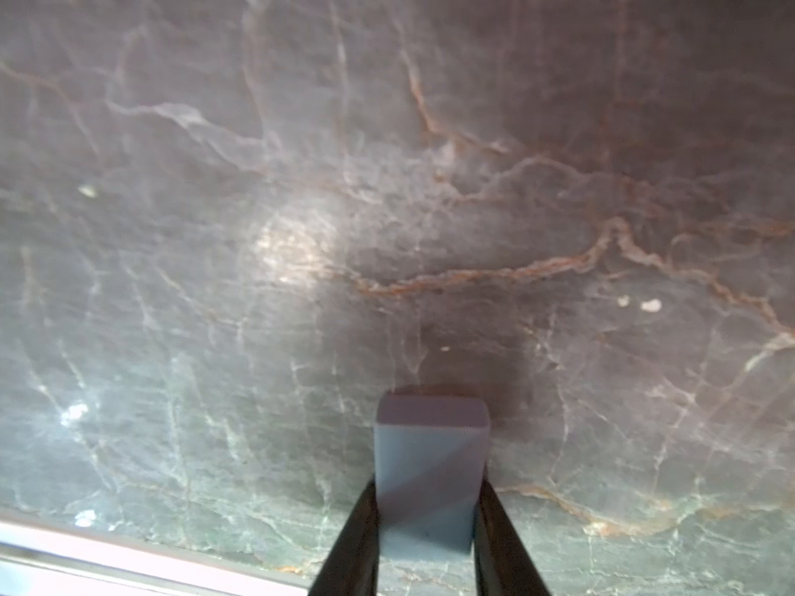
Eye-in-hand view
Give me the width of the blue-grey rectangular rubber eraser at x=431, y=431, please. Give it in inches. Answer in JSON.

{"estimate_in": 1.0}

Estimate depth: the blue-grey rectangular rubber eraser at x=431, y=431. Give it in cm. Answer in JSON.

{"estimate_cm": 7.6}

